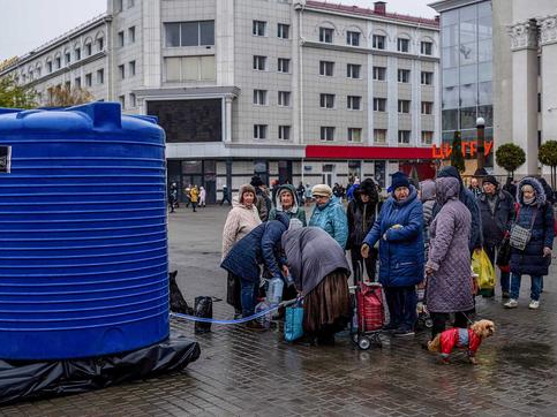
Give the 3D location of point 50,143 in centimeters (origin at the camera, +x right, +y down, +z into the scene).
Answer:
(-195, -56, 597)

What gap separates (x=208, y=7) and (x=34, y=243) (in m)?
50.2

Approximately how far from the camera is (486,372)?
687 centimetres

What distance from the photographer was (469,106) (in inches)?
1672

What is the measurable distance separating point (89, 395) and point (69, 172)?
78.2 inches

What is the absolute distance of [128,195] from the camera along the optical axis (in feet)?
20.8

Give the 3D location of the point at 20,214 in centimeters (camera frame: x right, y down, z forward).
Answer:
(-220, 5, 594)

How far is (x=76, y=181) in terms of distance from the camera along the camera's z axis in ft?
19.8

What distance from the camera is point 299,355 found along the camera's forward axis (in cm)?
756

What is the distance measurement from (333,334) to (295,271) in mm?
861

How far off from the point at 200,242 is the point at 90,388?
15586 mm

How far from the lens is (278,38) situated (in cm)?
5575

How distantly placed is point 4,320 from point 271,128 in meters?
50.2

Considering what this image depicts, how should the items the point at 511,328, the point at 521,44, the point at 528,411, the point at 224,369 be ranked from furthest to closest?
1. the point at 521,44
2. the point at 511,328
3. the point at 224,369
4. the point at 528,411

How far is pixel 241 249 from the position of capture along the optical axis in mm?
8841

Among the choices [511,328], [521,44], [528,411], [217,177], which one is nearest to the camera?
[528,411]

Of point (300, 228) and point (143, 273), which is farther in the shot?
point (300, 228)

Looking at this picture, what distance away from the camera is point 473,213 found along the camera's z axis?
944 cm

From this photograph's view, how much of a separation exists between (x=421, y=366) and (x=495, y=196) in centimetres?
492

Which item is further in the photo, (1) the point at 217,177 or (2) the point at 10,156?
(1) the point at 217,177

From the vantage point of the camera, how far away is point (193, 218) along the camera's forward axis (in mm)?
36740

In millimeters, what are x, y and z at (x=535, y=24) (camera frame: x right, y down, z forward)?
(12128, -8683, 33730)
